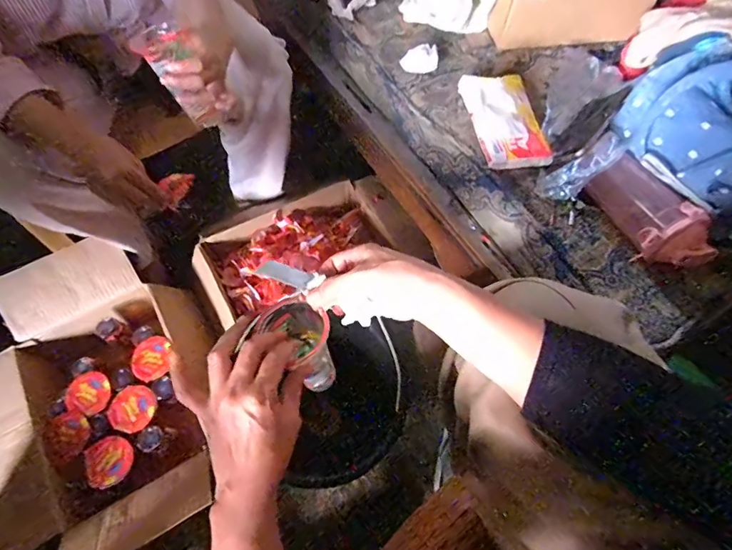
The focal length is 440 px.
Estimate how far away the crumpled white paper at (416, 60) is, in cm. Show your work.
Edge pixels: (399, 60), (438, 60)
True size ≈ 6.8 cm
Size in the image = 438 - 399 = 39 px
Distance = focal length * true size / size in the image = 440 * 6.8 / 39 = 76.7 cm
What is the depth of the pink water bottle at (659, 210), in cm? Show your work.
Edge pixels: (612, 163), (701, 264)
True size ≈ 18.2 cm
Size in the image = sqrt((701 - 612)^2 + (264 - 163)^2) = 135 px
Distance = focal length * true size / size in the image = 440 * 18.2 / 135 = 59.3 cm
